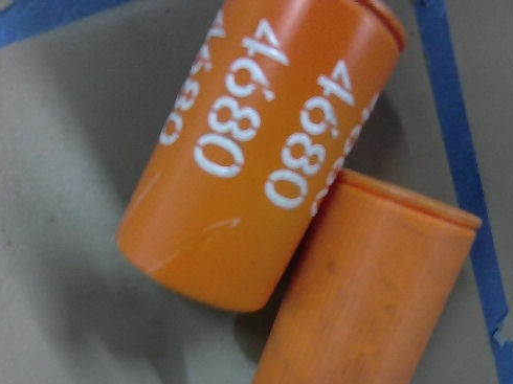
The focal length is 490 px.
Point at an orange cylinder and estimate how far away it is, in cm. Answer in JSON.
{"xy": [286, 81], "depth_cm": 10.9}
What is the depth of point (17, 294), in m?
0.154
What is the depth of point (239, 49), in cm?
11.0
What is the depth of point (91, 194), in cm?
15.0
